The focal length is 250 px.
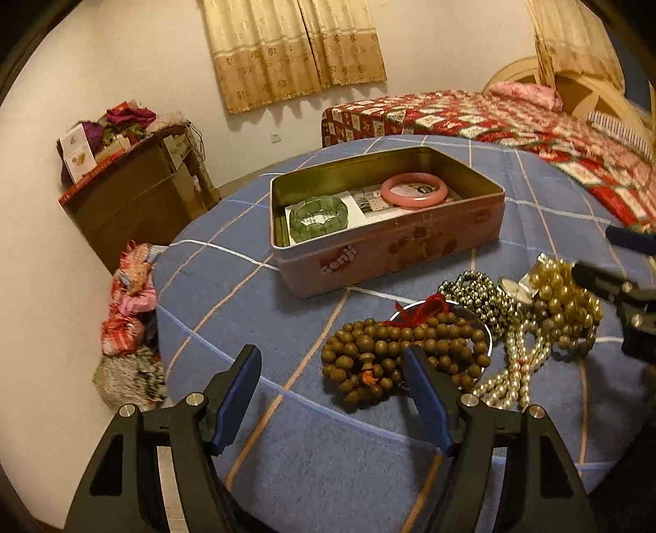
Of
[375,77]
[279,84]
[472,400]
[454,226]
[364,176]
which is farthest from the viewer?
[375,77]

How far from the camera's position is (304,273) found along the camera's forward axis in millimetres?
175

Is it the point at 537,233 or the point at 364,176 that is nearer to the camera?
the point at 537,233

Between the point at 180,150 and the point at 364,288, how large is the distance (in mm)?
1528

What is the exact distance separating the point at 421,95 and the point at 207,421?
1789mm

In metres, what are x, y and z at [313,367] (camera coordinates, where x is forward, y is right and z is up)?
(0.144, -0.010, -0.050)

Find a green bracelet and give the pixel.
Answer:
(318, 217)

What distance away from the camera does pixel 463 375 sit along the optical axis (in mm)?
107

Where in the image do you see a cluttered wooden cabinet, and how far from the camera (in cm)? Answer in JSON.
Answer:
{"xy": [140, 197], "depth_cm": 84.0}

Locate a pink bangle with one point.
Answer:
(414, 191)

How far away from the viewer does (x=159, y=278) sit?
0.807ft

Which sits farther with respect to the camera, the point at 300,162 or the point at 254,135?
the point at 254,135

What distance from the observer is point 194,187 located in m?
1.171

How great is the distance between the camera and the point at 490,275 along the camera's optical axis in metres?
0.169

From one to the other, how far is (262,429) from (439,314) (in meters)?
0.115

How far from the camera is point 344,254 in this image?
17.2 cm

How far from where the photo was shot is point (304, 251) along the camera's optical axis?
164 mm

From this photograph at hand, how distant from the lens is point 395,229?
0.545 feet

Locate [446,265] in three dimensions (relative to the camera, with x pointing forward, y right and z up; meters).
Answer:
(0.186, 0.092, 0.013)

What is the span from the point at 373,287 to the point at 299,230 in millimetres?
92

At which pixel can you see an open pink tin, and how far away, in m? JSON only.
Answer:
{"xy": [394, 246], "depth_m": 0.175}
